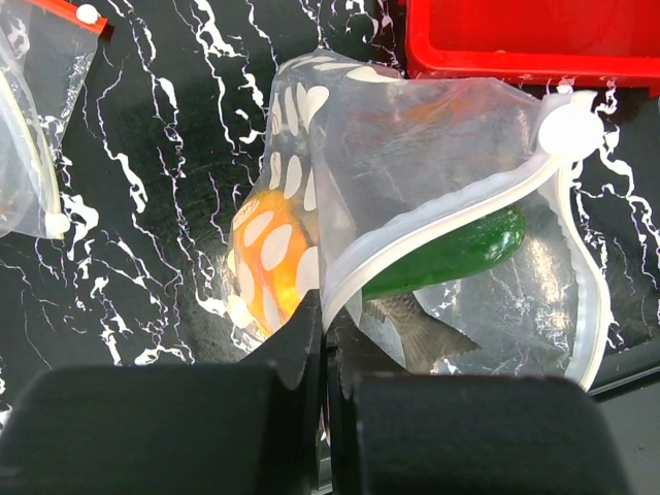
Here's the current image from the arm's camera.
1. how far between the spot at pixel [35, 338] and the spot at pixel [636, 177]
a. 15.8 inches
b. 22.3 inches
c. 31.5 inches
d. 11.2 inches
b.
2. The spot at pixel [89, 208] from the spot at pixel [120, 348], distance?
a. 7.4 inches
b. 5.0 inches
b.
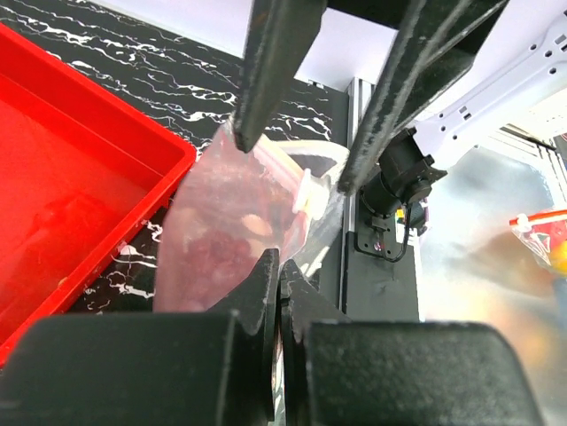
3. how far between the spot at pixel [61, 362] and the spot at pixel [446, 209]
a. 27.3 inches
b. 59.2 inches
a.
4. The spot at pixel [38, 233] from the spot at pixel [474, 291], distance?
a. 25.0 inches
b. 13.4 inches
a.
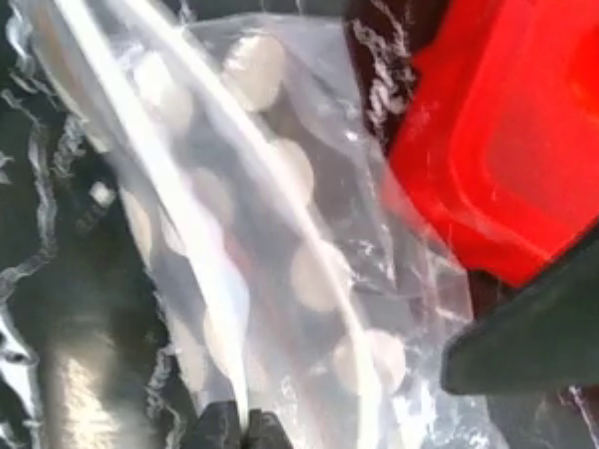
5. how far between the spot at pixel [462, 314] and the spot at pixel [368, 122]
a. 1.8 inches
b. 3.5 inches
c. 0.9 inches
b.
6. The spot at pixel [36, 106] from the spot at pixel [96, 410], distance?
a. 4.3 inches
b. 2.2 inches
a.
